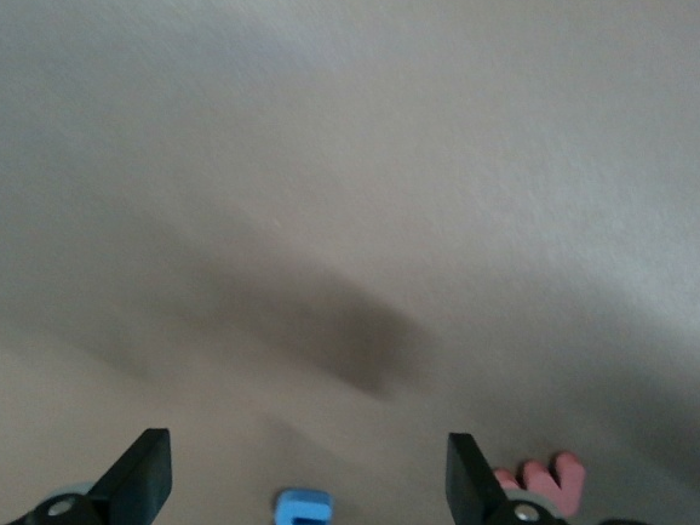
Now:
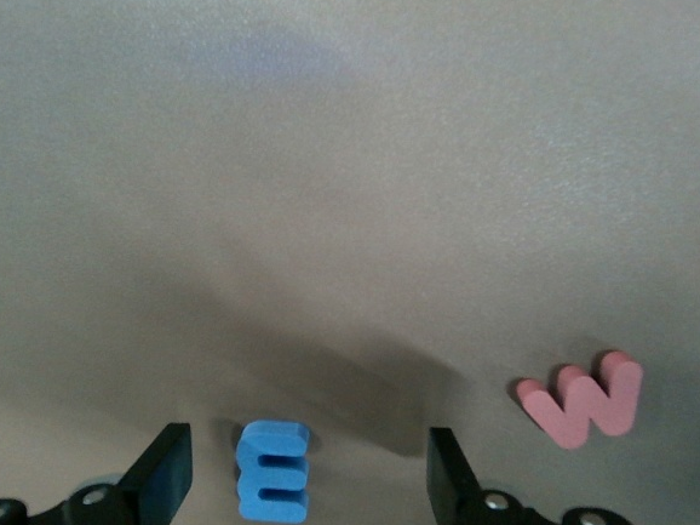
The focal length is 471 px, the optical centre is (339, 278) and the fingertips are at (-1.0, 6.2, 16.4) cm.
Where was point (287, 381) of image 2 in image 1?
[309, 456]
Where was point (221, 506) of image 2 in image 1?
out of view
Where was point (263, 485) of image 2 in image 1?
out of view
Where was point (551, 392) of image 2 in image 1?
[519, 481]
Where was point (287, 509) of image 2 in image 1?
out of view
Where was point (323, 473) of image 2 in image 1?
out of view
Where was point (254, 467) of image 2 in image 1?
out of view
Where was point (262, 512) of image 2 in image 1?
out of view
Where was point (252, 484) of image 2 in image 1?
out of view
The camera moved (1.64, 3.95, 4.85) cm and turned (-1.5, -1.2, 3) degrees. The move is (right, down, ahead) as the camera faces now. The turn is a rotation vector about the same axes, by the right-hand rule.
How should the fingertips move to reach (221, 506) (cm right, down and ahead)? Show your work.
Match in image 1: out of view, so can't triangulate
Estimated depth ~ 16.9 cm
Right of the camera = (x - centre x) * depth / focal length = (221 - 339) * 16.9 / 471 = -4.2 cm
Down from the camera = (y - centre y) * depth / focal length = (506 - 278) * 16.9 / 471 = 8.2 cm
Offset = (right, down, depth) - fingertips = (-4.2, 8.2, 16.9) - (-1.0, 6.2, 16.4) = (-3.2, 2.0, 0.5) cm
Would closing now pinch that exact spot? no
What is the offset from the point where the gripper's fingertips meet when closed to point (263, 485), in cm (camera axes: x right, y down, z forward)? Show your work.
Match in image 1: out of view, so can't triangulate
Estimated depth ~ 15.8 cm
Right of the camera = (x - centre x) * depth / focal length = (263 - 339) * 15.8 / 471 = -2.5 cm
Down from the camera = (y - centre y) * depth / focal length = (485 - 278) * 15.8 / 471 = 6.9 cm
Offset = (right, down, depth) - fingertips = (-2.5, 6.9, 15.8) - (-1.0, 6.2, 16.4) = (-1.5, 0.7, -0.6) cm
Would closing now pinch that exact spot? yes
